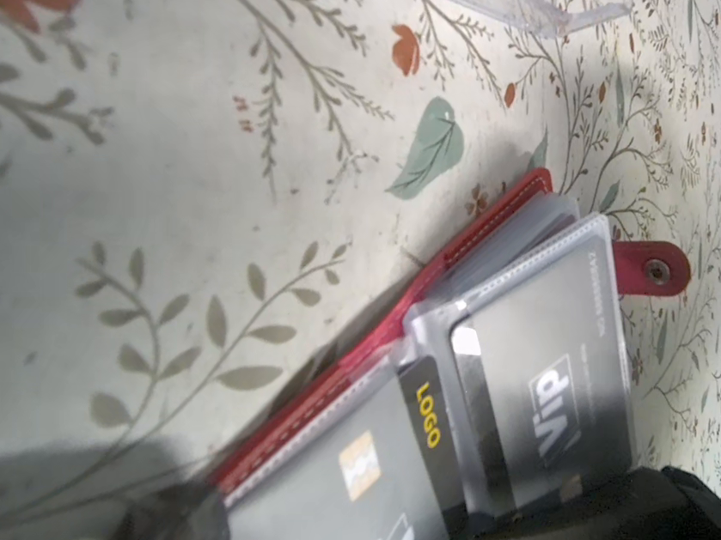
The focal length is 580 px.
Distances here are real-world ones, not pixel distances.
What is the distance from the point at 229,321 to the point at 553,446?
0.316ft

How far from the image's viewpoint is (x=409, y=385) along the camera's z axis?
0.134 metres

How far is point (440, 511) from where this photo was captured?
0.145m

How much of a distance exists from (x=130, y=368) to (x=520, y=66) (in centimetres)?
13.9

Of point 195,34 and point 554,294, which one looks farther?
point 554,294

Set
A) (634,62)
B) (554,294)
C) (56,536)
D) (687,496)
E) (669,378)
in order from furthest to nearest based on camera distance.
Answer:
1. (669,378)
2. (634,62)
3. (687,496)
4. (554,294)
5. (56,536)

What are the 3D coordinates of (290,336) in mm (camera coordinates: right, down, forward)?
(-12, 12, 124)

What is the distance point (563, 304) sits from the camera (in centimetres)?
15.0

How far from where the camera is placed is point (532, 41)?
7.31 inches

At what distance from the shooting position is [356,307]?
5.37 inches

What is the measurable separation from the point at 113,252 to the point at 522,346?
9.3cm

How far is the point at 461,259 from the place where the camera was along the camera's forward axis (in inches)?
6.09

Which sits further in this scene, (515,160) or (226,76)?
(515,160)

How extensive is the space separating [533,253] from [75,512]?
0.101m

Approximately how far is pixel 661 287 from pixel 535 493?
91 mm

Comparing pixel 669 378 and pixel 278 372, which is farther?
pixel 669 378

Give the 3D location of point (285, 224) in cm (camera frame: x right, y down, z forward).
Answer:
(-1.3, -0.9, 12.0)

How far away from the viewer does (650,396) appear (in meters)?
0.316

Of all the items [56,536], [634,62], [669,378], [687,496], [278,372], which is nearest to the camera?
[56,536]

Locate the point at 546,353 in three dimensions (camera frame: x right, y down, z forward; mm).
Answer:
(50, 21, 151)

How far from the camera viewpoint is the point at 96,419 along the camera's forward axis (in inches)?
3.96

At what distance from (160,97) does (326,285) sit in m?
0.048

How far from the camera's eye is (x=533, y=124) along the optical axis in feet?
0.623
